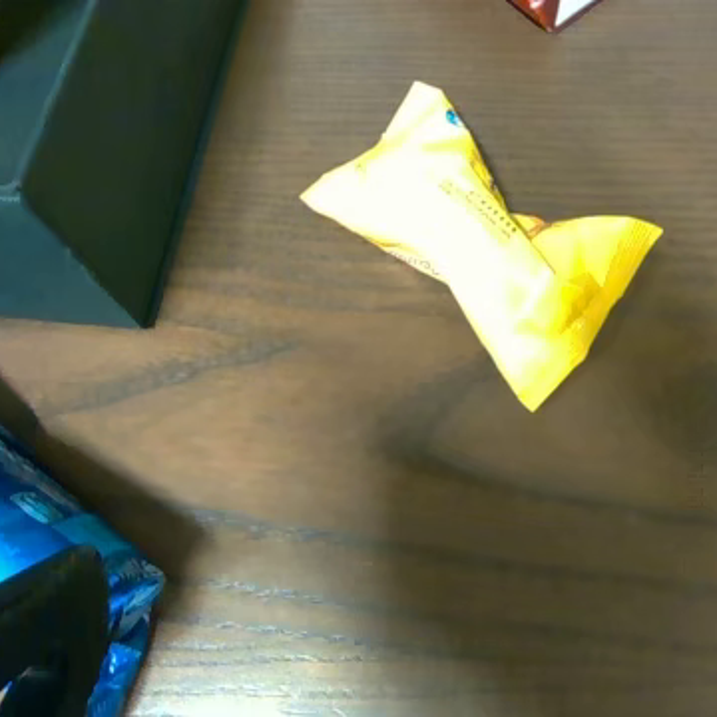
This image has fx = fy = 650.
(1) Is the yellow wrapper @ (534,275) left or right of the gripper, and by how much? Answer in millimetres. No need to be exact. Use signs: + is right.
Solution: +34
